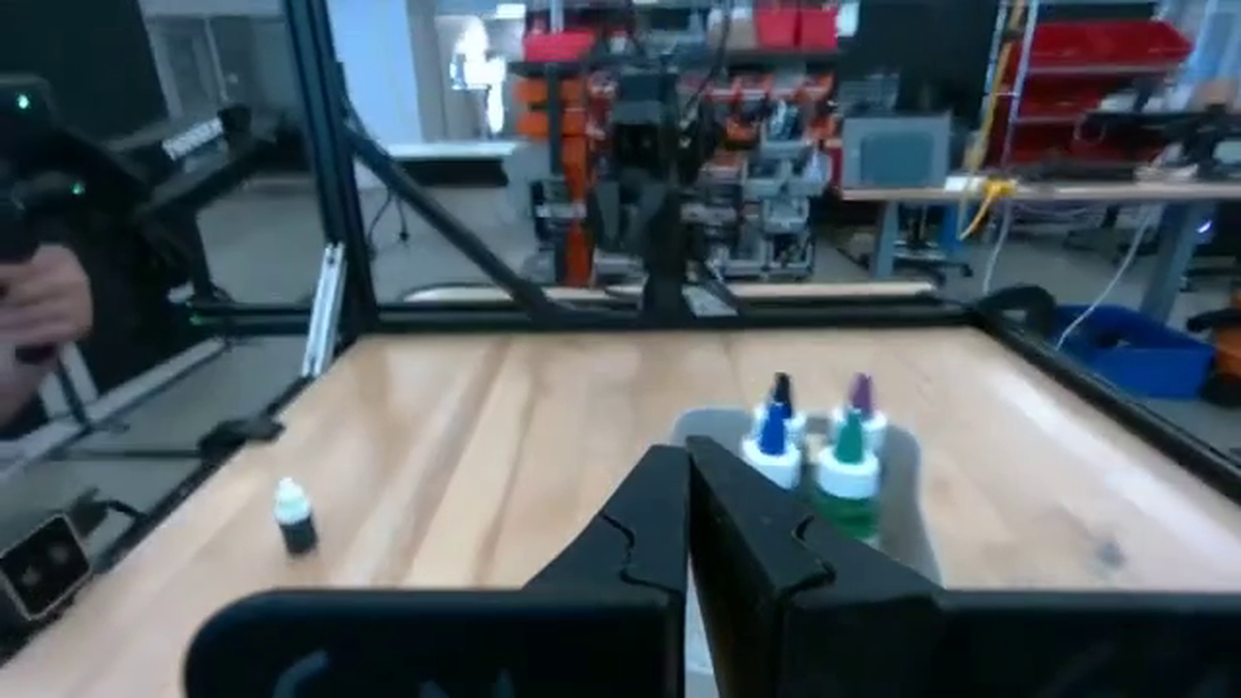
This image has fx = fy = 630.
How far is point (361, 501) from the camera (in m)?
0.438
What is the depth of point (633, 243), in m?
0.509
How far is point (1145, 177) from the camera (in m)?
2.292
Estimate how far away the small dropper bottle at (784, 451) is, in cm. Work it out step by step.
Real size ~ 2.6 cm
Opposite edges: (758, 432), (801, 465)
Apparent size = sqrt((801 - 758)**2 + (465 - 432)**2) = 54 px
Depth = focal length * real size / apparent size = 630 * 2.6 / 54 = 30.3 cm
